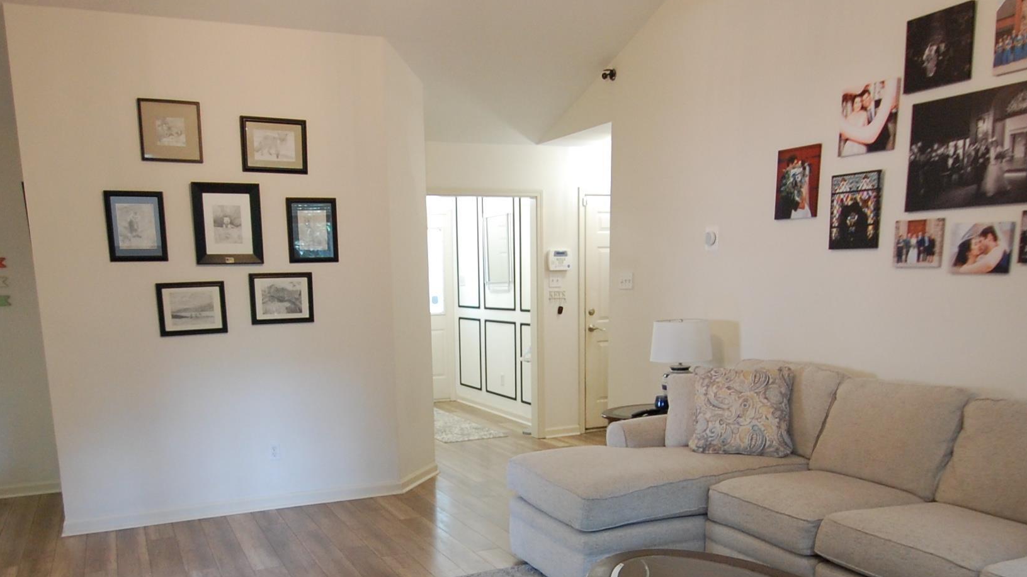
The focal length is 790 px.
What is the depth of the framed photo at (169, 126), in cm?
449.3
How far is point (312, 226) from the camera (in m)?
4.843
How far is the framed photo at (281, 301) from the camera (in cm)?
472.8
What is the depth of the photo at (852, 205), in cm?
385.3
